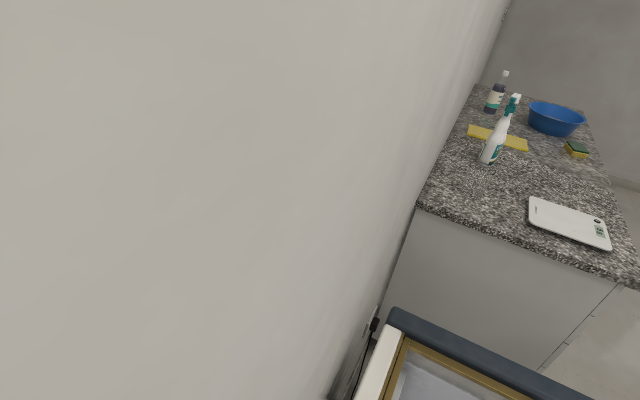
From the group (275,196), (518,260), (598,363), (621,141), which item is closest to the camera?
(275,196)

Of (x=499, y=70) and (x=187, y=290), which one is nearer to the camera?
(x=187, y=290)

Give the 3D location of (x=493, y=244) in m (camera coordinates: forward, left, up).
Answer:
(1.057, -0.520, -0.133)

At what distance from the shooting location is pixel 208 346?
0.150 metres

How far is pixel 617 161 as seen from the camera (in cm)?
322.5

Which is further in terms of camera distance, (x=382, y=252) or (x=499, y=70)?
(x=499, y=70)

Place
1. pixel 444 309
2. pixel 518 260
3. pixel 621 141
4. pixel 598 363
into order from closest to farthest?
pixel 518 260 < pixel 444 309 < pixel 598 363 < pixel 621 141

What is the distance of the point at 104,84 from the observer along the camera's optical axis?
0.068 m

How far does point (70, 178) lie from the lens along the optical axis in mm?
68

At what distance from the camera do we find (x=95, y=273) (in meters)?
0.082

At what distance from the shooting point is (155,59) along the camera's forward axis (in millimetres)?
76

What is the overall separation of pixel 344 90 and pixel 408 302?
127.0cm

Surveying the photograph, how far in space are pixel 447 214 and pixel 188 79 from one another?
3.484 feet

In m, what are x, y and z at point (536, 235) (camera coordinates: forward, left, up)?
(1.014, -0.623, -0.102)

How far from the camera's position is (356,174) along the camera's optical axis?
0.278 m

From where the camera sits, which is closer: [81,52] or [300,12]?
[81,52]

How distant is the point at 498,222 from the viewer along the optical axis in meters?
1.043

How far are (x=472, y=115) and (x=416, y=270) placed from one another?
0.940 metres

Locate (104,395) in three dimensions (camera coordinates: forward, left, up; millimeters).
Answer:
(101, 62, -56)

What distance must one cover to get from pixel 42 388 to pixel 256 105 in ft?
0.305

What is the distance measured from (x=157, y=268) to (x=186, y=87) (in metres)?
0.052

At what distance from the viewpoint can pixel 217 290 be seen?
13.9 cm

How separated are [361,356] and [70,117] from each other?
164.1 centimetres
